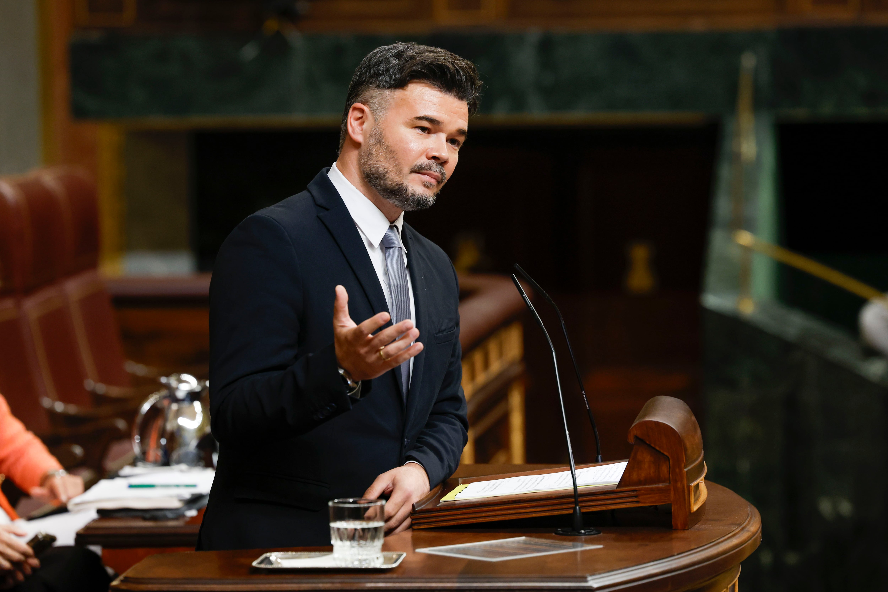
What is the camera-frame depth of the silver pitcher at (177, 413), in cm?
1010.8
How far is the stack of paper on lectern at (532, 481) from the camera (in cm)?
912.6
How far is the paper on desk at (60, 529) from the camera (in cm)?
998.4
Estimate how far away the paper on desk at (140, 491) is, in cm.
982.0
